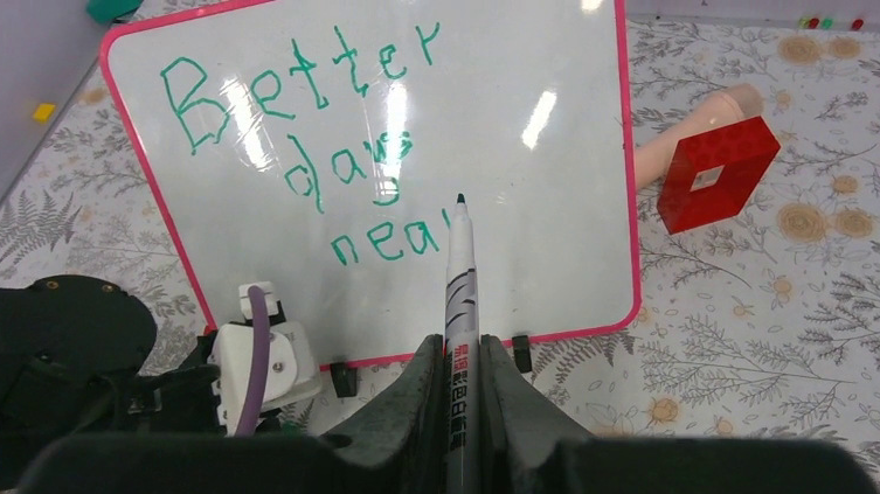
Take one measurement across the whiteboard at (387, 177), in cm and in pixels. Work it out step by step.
True span ≈ 34.7 cm
Opposite edges: (154, 192), (630, 163)
Span in pixels = √((630 - 154)² + (192 - 163)²) = 477 px
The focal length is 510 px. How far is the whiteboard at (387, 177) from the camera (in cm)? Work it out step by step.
Distance = focal length × true span / span in pixels = 510 × 34.7 / 477 = 37.1 cm
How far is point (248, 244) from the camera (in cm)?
38.8
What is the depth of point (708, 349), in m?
0.407
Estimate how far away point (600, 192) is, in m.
0.357
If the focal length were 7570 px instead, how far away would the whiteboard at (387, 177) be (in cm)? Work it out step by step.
Distance = focal length × true span / span in pixels = 7570 × 34.7 / 477 = 550.7 cm
